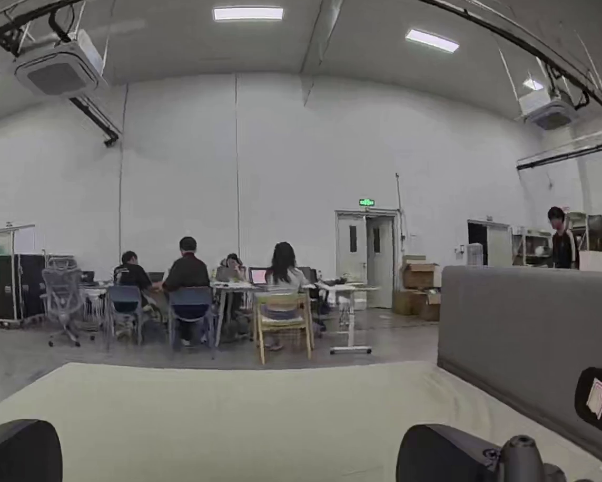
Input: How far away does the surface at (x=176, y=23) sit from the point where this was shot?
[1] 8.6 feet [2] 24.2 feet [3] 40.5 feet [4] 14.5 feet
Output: [4] 14.5 feet
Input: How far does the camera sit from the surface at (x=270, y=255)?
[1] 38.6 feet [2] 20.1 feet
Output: [2] 20.1 feet
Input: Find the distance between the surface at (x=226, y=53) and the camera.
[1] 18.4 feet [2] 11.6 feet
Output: [1] 18.4 feet
